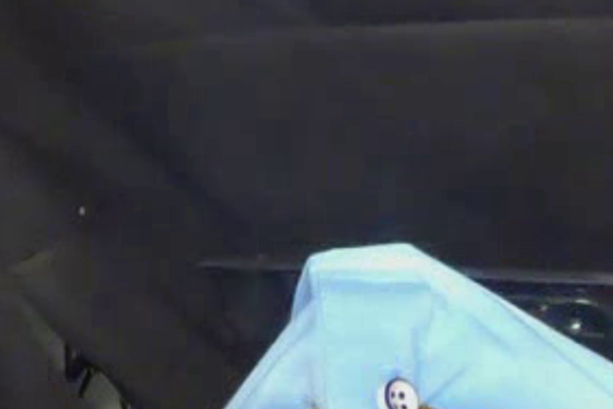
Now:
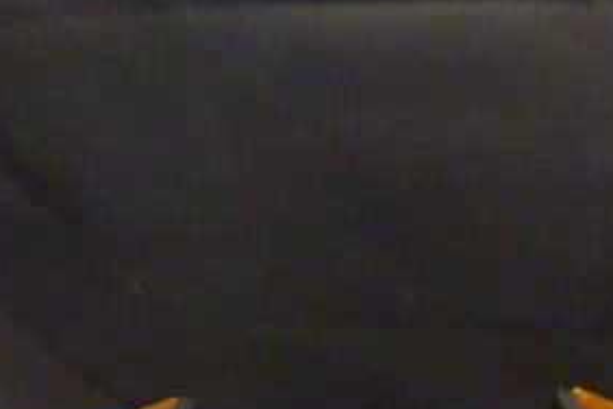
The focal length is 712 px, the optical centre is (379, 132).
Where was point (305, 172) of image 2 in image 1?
[411, 158]
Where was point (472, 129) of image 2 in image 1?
[547, 121]
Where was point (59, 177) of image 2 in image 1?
[200, 165]
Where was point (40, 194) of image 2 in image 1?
[181, 180]
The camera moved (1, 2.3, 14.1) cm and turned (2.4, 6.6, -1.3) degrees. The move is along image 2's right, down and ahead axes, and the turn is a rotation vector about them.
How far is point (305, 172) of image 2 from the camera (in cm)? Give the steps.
Match in image 1: (411, 158)
Lens distortion: too large to triangulate
Depth: about 62.4 cm
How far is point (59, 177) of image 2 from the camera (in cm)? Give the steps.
Match in image 1: (200, 165)
Lens distortion: too large to triangulate
Depth: about 68.2 cm
